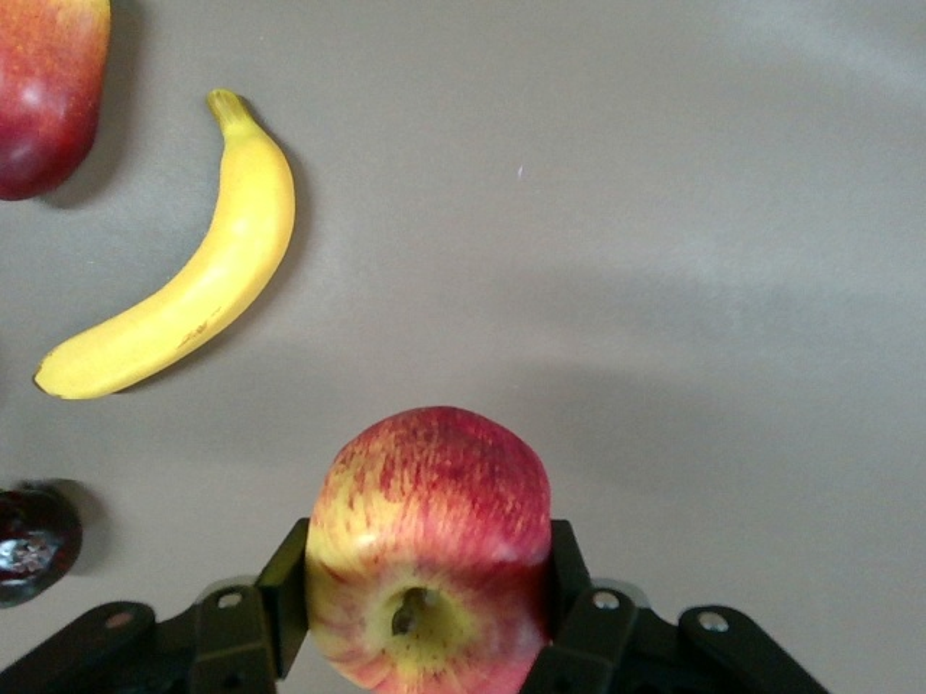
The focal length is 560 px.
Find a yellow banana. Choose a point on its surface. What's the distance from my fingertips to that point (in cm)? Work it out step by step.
Where the fingertips would meet: at (432, 565), depth ≈ 16.4 cm
Yellow banana: at (113, 354), depth ≈ 28.8 cm
Ahead = object depth - fingertip depth = 28.8 - 16.4 = 12.4 cm
Right of the fingertips ≈ -17.3 cm
Down from the fingertips ≈ -6.1 cm
Distance = √(ahead² + right² + down²) = √(12.4² + (-17.3)² + (-6.1)²) = 22.1 cm
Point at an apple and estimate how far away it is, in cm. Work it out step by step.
Pixel: (428, 541)
Edge pixels: (307, 550), (550, 550)
Size in pixels = 550 - 307 = 243 px
Actual size ≈ 5.8 cm
Depth = focal length · actual size / size in pixels = 560 · 5.8 / 243 = 13.4 cm
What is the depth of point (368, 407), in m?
0.333
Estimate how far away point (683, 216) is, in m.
0.323
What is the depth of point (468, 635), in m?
0.131
